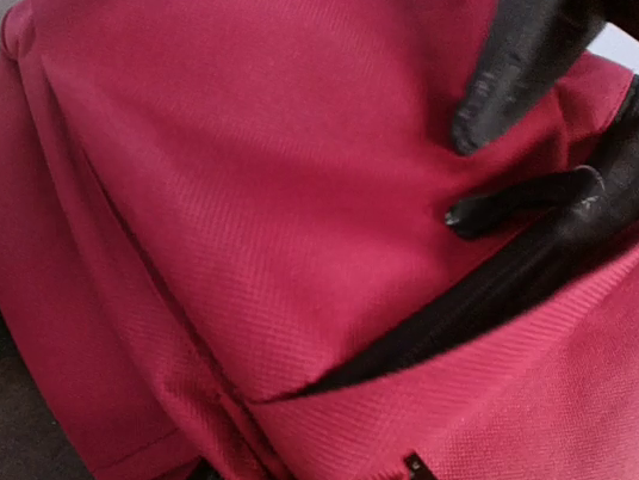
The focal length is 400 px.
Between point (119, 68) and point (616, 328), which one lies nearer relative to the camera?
point (119, 68)

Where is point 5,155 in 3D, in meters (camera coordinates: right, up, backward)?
(-0.117, 0.033, -0.116)

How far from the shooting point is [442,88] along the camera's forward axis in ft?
0.352

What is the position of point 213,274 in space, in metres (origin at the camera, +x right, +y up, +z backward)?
(-0.020, -0.006, -0.075)

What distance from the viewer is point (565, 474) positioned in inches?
3.60

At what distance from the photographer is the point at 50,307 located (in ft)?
0.361

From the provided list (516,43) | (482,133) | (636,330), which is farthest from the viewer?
(636,330)

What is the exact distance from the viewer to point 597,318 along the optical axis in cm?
11.9

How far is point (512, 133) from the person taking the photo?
0.363 feet

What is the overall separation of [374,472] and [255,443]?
2.5cm

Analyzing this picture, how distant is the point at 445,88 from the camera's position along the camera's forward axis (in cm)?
10.8

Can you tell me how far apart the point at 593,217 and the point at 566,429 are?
6.5 centimetres

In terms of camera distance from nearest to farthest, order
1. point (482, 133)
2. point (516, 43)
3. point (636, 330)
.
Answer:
point (516, 43) < point (482, 133) < point (636, 330)

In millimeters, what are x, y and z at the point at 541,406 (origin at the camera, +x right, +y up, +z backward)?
(69, -50, -104)

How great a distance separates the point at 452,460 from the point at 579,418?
4.8 cm

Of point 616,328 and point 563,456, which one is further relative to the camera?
point 616,328

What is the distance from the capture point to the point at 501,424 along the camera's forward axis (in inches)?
3.89

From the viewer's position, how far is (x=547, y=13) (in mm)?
77

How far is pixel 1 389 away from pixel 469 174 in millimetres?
192

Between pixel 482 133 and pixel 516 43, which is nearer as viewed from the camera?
pixel 516 43

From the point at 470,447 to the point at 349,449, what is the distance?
0.046 m

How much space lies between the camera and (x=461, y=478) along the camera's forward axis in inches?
3.60

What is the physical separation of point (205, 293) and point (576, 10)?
121mm
